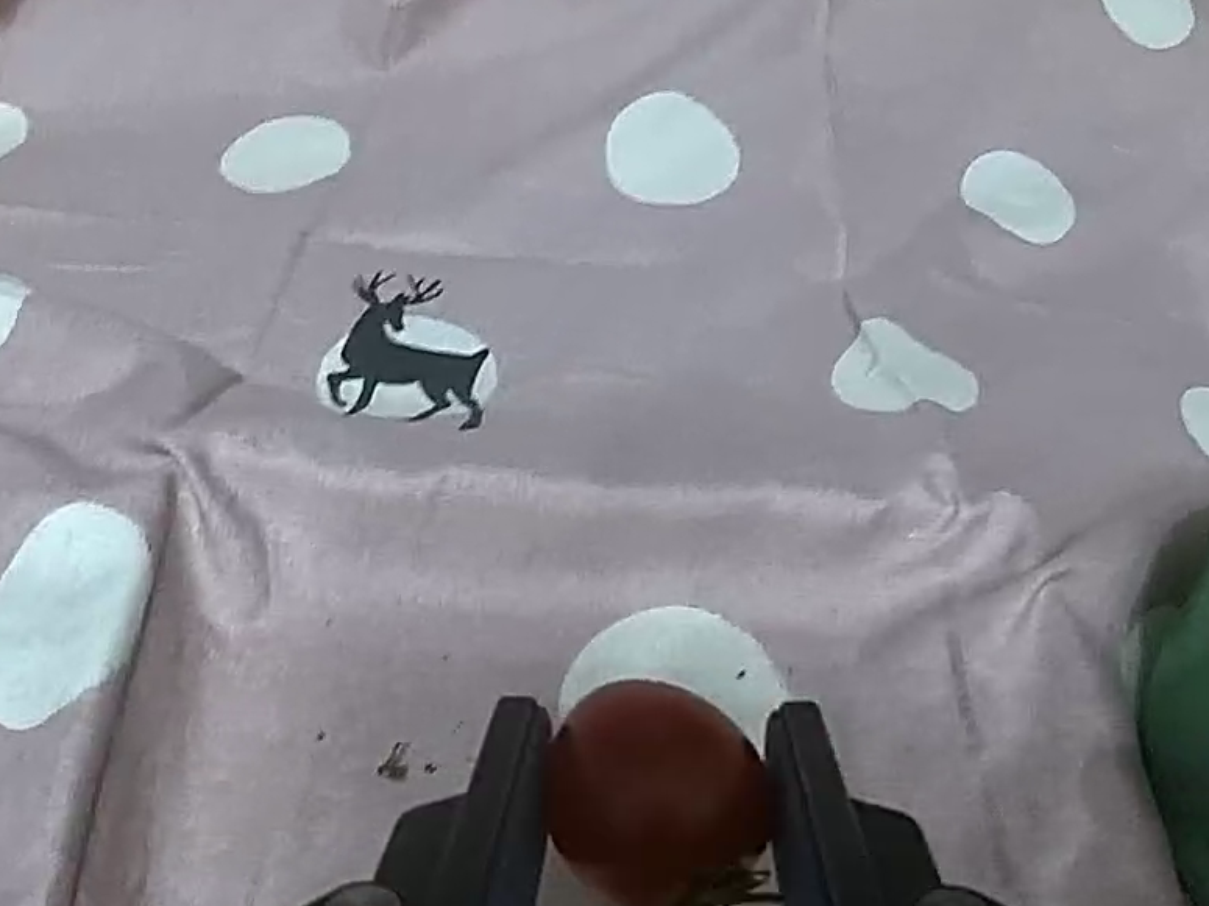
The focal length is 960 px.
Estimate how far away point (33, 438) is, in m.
0.28
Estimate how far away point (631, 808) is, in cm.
10.6
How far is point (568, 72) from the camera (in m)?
0.47
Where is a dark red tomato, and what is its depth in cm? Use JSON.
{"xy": [652, 789], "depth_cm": 10.7}
